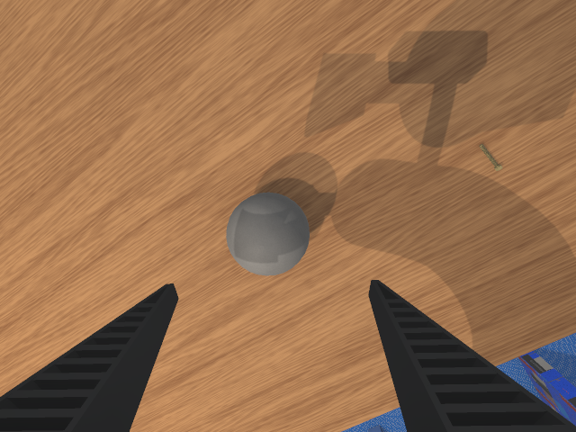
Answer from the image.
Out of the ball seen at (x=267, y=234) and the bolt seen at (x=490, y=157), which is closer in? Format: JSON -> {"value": "ball"}
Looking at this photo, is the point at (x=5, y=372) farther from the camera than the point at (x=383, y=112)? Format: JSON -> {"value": true}
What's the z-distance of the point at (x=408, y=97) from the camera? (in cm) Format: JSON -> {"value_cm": 20.7}
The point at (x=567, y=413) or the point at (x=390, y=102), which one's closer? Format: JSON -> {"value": "point at (x=390, y=102)"}
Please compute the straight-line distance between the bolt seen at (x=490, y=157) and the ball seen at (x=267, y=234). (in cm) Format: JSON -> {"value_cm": 19.4}
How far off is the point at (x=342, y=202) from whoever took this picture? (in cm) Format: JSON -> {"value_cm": 23.0}
